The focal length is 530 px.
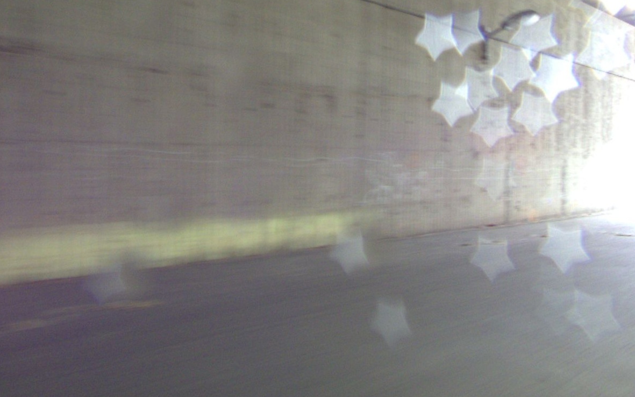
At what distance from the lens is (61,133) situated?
5518mm

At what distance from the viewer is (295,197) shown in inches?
307

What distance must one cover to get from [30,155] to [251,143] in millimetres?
2746

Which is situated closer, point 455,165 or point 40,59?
point 40,59

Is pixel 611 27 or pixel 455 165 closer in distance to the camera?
pixel 455 165

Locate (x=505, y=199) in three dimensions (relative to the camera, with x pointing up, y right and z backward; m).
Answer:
(-0.01, 4.07, -11.80)

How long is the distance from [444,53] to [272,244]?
5089 millimetres

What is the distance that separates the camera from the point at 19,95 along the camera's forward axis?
5205 millimetres

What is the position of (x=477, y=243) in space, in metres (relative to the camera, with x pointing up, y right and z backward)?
(-0.70, 2.61, -8.92)

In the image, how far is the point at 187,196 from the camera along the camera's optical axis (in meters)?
6.61

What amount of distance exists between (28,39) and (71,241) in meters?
2.08

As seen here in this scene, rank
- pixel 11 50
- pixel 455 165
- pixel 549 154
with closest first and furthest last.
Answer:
pixel 11 50, pixel 455 165, pixel 549 154

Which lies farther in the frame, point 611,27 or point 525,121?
point 611,27

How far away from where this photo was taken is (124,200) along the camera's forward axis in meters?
6.04

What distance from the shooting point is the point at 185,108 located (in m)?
6.48

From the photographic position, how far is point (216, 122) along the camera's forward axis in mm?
6799

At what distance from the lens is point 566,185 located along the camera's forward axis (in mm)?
13886

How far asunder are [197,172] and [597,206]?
500 inches

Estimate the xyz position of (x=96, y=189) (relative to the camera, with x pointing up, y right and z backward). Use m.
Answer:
(0.10, -2.45, -5.83)

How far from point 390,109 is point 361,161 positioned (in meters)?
1.10

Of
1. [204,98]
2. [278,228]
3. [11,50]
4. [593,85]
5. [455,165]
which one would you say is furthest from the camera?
[593,85]

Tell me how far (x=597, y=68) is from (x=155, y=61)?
13.1 metres

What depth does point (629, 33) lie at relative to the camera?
1634 cm
